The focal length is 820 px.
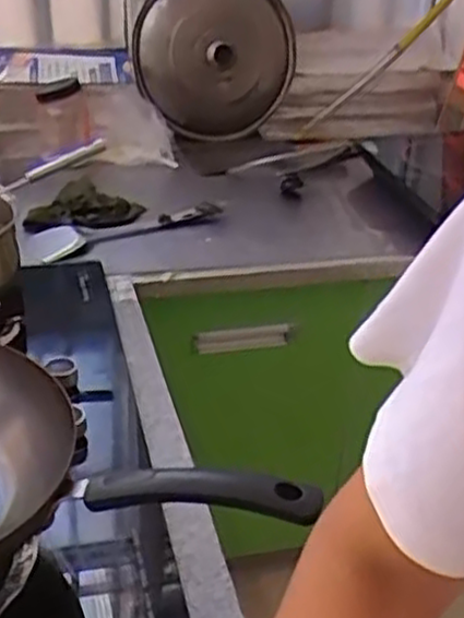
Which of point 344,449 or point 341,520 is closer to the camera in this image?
point 341,520

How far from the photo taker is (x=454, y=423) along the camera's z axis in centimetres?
34.7

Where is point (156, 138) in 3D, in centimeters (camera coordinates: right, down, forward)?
(-14.2, -32.1, 155.2)

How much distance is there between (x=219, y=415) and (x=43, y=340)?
0.846m

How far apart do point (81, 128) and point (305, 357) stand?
0.631m

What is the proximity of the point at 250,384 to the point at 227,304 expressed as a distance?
0.153 m

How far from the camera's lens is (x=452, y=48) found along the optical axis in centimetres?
179.6

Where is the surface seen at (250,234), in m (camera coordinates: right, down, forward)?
(0.031, -0.126, 1.393)

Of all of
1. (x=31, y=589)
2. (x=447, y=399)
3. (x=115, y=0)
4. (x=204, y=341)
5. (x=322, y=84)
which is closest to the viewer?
(x=447, y=399)

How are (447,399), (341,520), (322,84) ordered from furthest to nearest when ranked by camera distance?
(322,84) → (341,520) → (447,399)

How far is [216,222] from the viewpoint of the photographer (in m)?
1.347

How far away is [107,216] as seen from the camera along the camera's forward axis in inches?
51.56

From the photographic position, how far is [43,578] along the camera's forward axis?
70.5cm

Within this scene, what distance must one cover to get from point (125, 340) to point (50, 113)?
0.617 meters

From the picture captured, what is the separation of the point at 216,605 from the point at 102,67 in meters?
1.125

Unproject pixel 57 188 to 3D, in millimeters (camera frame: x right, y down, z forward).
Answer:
(-296, -204, 1384)

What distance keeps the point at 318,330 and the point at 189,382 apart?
227 millimetres

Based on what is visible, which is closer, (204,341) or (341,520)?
(341,520)

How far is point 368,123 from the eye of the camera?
5.521 ft

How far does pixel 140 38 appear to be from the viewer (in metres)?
1.525

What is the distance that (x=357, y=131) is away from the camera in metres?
1.667

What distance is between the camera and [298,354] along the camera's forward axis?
52.88 inches

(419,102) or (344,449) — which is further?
(419,102)
